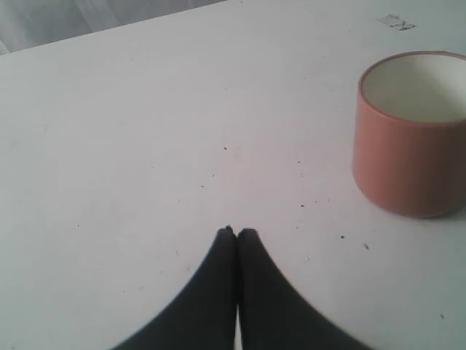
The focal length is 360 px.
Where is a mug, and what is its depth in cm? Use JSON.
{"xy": [412, 138], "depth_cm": 20.5}
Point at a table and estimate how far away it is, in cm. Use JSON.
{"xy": [145, 145], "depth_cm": 38.2}
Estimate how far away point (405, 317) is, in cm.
20.6
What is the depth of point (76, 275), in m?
0.27
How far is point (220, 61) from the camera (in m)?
0.50
